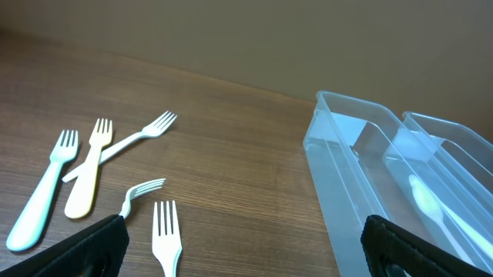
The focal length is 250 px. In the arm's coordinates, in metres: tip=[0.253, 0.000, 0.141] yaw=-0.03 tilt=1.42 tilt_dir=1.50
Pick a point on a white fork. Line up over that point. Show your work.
White fork: at (26, 231)
Going straight down, the gripper lands: below the image
Error right in the image ≈ -0.160 m
Error up in the image ≈ 0.071 m
Image right, in the arm's axes = (cos(yaw), sin(yaw)) = (cos(-0.03), sin(-0.03)) = (1.000, -0.030)
Image up, in the arm's axes = (-sin(yaw), cos(yaw)) = (0.030, 1.000)
Move = error right × image right + error up × image up = -0.160 × (1.000, -0.030) + 0.071 × (0.030, 1.000) = (-0.158, 0.076) m
Goal = tip + move = (0.253, 0.000) + (-0.158, 0.076) = (0.095, 0.076) m
Length of the move = √((-0.158)² + 0.076²) = 0.175 m
Lined up to begin with (within 0.02 m)? 0.175 ≥ 0.02, so no
